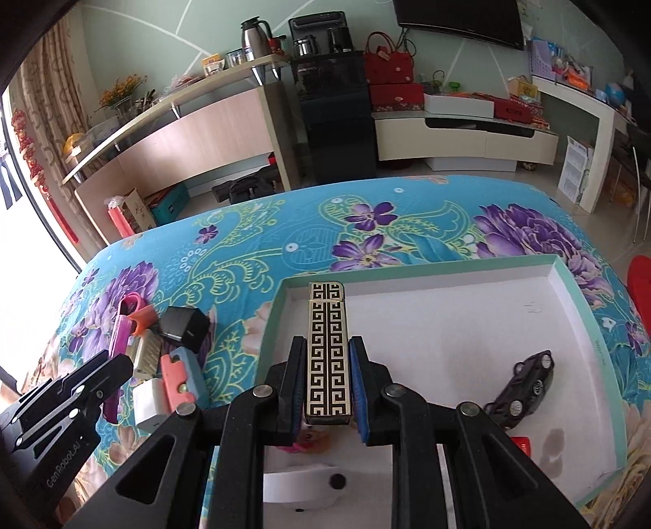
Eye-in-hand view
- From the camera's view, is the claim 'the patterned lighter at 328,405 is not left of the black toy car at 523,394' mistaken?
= yes
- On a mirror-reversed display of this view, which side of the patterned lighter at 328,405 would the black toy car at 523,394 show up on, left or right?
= left
